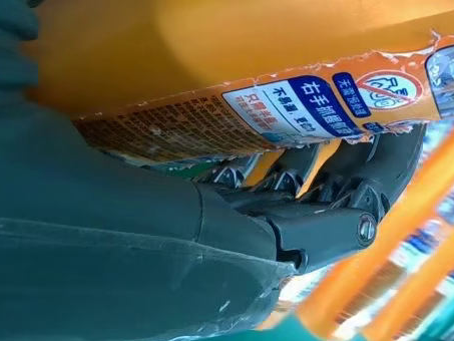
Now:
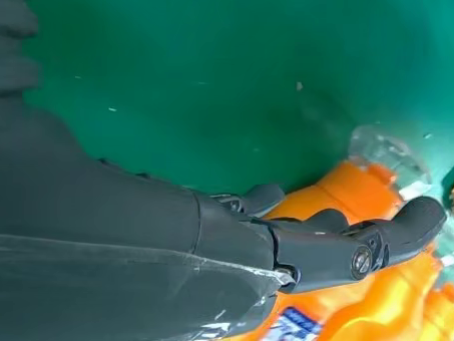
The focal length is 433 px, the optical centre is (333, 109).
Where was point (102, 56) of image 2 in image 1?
out of view
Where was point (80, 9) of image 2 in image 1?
out of view
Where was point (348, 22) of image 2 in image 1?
out of view
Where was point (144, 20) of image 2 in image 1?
out of view
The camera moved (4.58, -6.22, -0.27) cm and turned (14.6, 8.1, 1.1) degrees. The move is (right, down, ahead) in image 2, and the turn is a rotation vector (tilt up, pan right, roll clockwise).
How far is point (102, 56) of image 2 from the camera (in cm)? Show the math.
In image 1: out of view, so can't triangulate
Estimated depth ~ 20.4 cm
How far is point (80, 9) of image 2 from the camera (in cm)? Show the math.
In image 1: out of view, so can't triangulate
Estimated depth ~ 19.2 cm
